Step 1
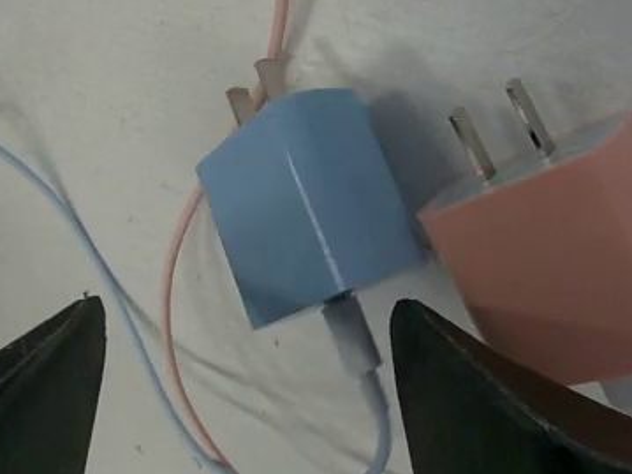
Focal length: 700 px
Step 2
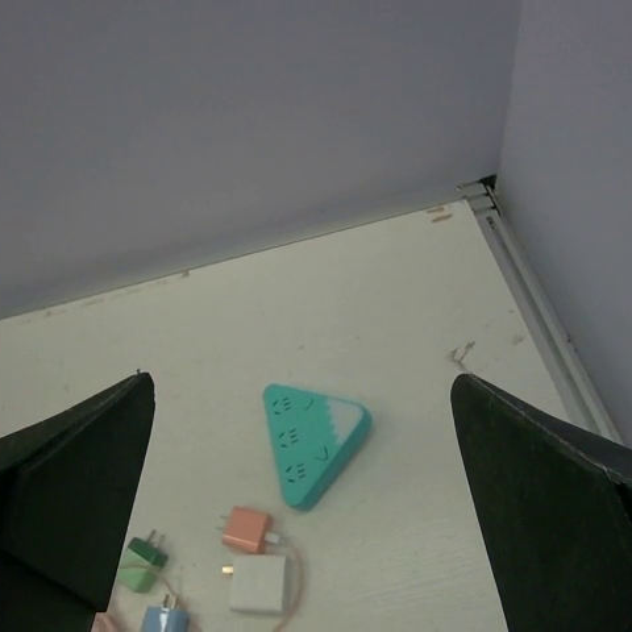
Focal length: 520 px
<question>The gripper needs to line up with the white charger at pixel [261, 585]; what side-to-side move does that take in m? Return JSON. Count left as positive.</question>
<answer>{"left_m": 0.044}</answer>
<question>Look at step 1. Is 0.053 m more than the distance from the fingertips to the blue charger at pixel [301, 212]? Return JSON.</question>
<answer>{"estimate": true}</answer>
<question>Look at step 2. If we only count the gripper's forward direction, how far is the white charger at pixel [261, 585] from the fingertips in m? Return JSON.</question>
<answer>{"estimate_m": 0.048}</answer>
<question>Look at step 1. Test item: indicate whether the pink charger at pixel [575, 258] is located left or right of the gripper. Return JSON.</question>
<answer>{"estimate": "right"}</answer>
